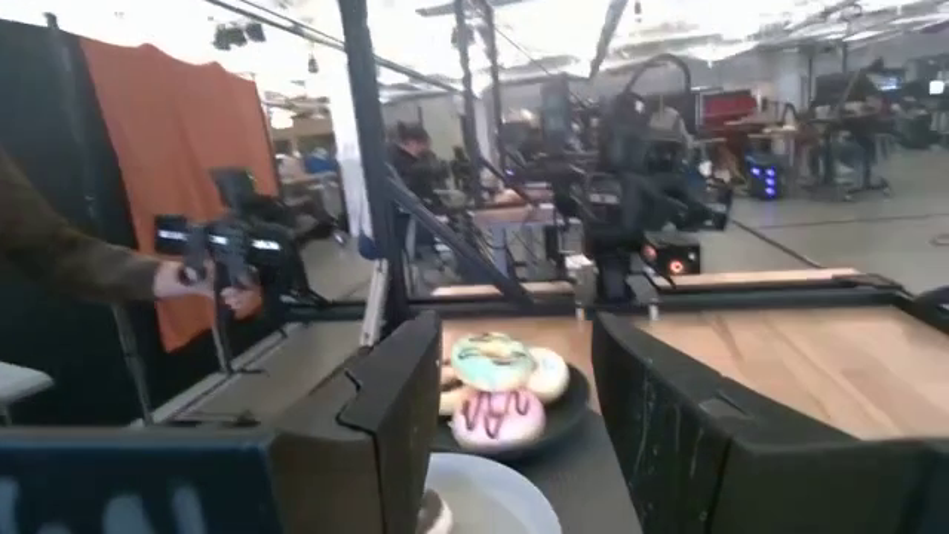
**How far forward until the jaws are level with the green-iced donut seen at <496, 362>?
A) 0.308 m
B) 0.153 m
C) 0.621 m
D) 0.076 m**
A

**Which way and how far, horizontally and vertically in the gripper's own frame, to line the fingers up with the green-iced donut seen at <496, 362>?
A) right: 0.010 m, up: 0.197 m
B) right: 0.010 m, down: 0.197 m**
B

